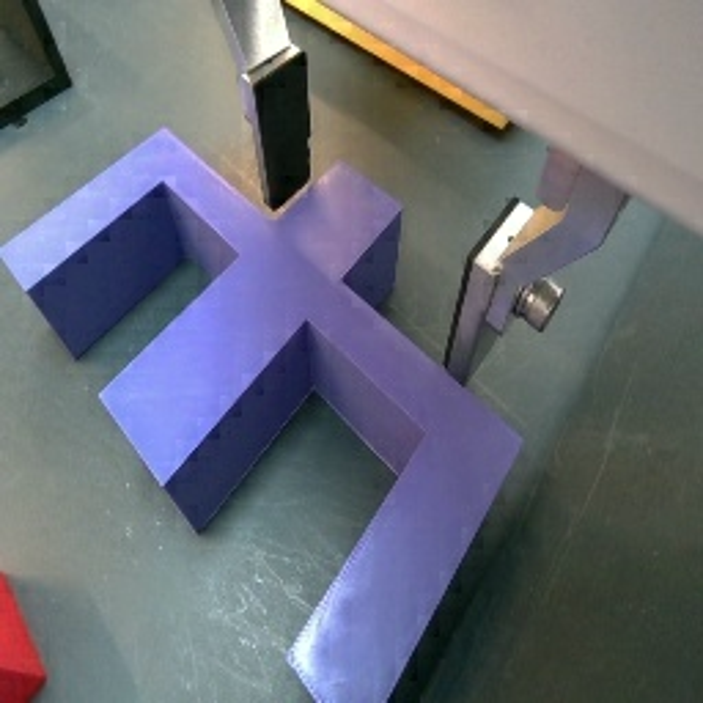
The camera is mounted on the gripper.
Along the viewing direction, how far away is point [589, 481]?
Approximately 11.4 centimeters
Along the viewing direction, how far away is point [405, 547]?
Approximately 9.9 centimeters
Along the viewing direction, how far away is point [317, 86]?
Approximately 23.2 centimeters
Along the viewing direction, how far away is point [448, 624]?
Approximately 11.9 centimeters
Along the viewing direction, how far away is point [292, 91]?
Approximately 15.8 centimeters
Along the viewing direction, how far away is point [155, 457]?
Approximately 10.9 centimeters
